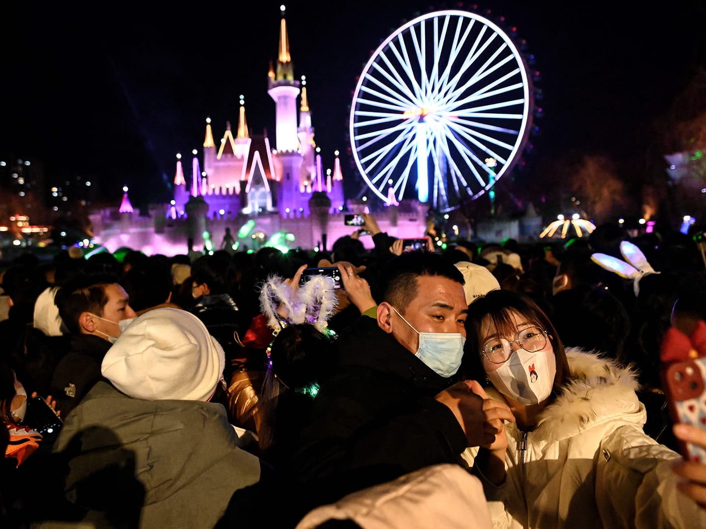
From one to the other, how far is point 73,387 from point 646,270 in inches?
192

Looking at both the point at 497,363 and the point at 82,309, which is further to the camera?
the point at 82,309

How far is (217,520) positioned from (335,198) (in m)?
61.5

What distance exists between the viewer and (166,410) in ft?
7.09

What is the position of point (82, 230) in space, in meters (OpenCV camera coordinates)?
(-28.86, -3.59, 59.43)

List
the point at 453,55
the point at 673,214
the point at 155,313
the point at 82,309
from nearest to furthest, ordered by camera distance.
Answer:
the point at 155,313, the point at 82,309, the point at 453,55, the point at 673,214

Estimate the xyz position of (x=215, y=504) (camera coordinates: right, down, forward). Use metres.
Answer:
(-0.51, 0.89, 2.09)

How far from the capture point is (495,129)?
27.2m

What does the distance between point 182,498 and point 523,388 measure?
1.39 meters

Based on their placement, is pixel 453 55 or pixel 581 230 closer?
pixel 453 55

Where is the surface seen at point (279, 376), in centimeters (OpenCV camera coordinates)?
(-38, 58, 289)

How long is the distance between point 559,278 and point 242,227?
47884 millimetres

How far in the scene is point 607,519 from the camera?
1.83 metres

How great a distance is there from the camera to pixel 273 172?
62452mm

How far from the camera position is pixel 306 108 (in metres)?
67.3

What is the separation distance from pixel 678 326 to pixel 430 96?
2734 cm

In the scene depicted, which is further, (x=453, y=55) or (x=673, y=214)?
(x=673, y=214)

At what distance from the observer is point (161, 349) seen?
2.19 metres

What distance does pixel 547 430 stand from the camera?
2.01 meters

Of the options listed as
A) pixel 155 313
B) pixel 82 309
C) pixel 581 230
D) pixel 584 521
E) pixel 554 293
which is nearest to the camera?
pixel 584 521

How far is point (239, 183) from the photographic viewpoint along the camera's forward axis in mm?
62169

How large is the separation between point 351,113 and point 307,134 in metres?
36.7

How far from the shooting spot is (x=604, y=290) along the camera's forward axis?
418 cm
